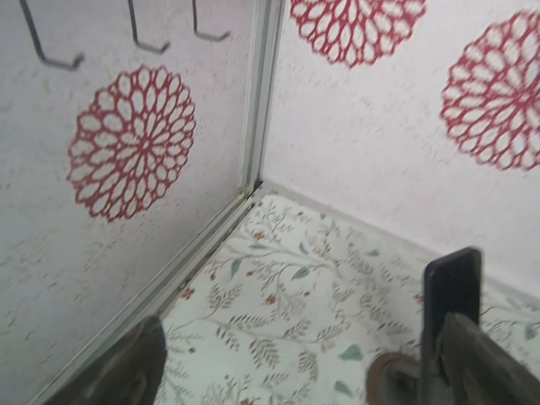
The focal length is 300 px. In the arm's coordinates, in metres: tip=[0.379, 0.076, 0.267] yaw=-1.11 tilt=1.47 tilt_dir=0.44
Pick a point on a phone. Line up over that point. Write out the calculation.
Phone: pixel (454, 290)
Spot straight below the gripper: below the picture
Offset right in the picture ≈ 0.152 m
Offset up in the picture ≈ 0.106 m
Picture right, in the arm's axes = (cos(yaw), sin(yaw)) = (cos(-1.11), sin(-1.11)) = (0.445, -0.896)
Picture up, in the arm's axes = (-sin(yaw), cos(yaw)) = (0.896, 0.445)
Move = offset right × picture right + offset up × picture up = 0.152 × (0.445, -0.896) + 0.106 × (0.896, 0.445) = (0.163, -0.089) m
New position = tip + move = (0.379, 0.076) + (0.163, -0.089) = (0.542, -0.013) m
Distance to move = √(0.163² + (-0.089)²) = 0.186 m
Already lined up (within 0.02 m)? 0.186 ≥ 0.02, so no
